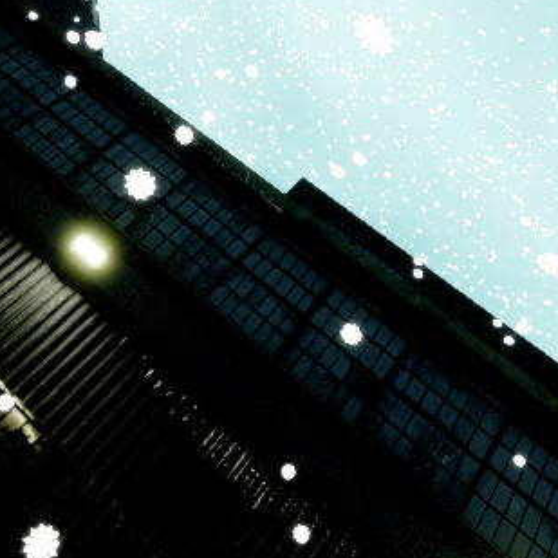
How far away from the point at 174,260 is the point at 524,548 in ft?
17.3

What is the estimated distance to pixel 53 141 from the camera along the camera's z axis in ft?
27.2

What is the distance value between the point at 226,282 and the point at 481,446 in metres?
3.72

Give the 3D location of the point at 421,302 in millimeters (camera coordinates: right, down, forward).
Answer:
(1875, 242, 7947)

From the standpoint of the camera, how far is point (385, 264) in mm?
11981

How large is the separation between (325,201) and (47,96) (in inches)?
235

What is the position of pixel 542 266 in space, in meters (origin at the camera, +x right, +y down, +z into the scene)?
(1.54, -0.11, 3.51)

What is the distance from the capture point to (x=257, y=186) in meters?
8.28

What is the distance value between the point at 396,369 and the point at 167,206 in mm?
3802

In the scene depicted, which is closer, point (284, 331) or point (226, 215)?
point (284, 331)

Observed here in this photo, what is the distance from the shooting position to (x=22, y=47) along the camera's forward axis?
8931mm

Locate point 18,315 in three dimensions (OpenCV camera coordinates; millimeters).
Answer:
(-3166, 390, 7040)

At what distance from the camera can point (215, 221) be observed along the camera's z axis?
8.23 metres

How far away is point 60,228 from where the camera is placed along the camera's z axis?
759 cm

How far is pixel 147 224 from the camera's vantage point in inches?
315

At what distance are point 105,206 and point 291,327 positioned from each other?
3081mm

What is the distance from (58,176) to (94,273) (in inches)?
68.5

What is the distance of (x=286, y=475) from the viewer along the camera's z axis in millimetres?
5268

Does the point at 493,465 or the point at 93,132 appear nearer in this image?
the point at 493,465

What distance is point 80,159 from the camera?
8.25 metres
